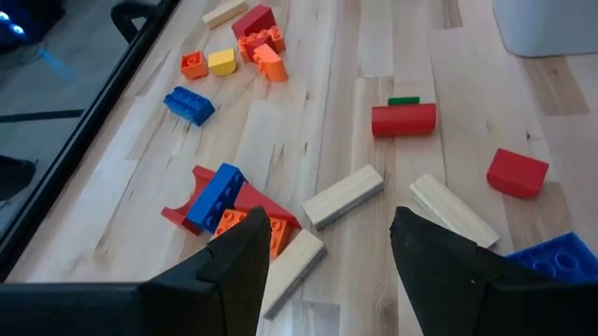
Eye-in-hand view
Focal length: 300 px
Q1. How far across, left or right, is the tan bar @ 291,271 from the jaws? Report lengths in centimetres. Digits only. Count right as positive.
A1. -1.9

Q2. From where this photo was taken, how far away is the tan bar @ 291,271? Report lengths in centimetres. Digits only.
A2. 24.8

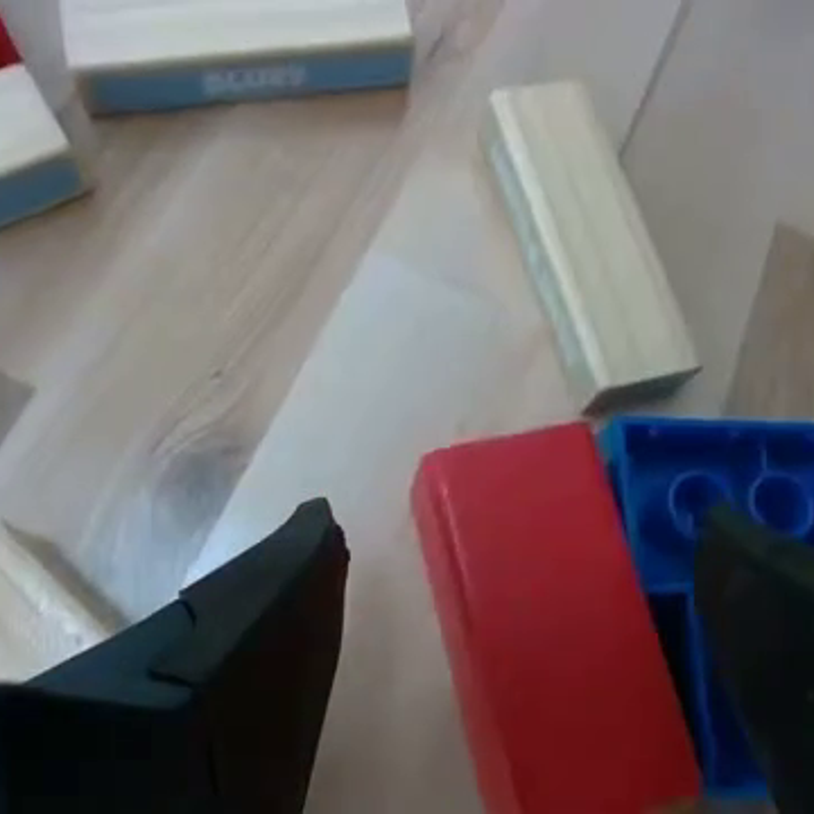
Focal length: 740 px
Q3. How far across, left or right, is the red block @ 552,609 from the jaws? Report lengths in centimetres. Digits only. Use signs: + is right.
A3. 0.6

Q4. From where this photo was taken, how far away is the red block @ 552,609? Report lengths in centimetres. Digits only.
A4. 11.4

